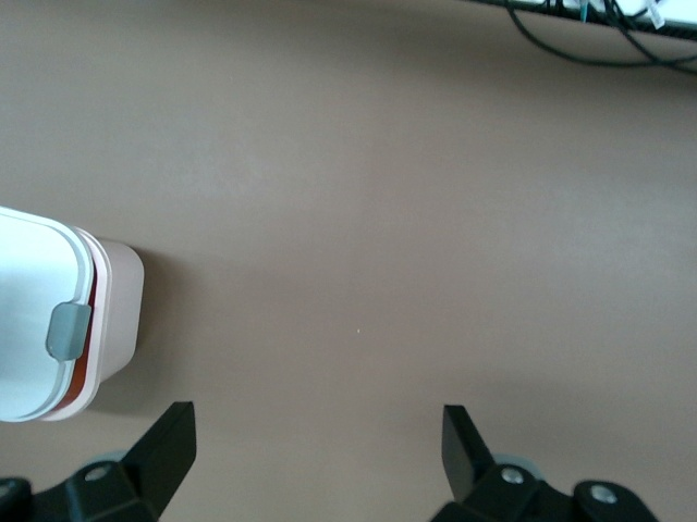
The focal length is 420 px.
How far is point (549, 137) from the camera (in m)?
0.614
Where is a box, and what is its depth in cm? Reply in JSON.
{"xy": [114, 315], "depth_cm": 52.4}
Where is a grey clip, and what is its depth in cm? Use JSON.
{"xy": [68, 330], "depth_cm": 47.6}
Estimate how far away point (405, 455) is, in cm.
63.5
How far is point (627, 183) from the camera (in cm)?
61.3
